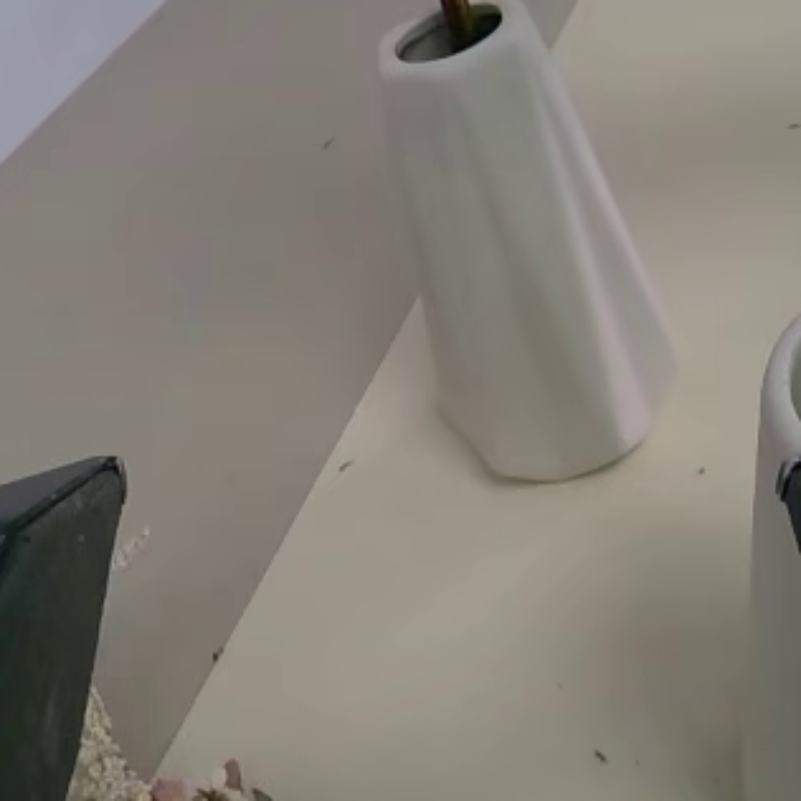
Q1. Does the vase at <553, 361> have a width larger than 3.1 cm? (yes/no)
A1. Yes

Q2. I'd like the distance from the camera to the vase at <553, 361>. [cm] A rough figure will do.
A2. Approx. 30 cm

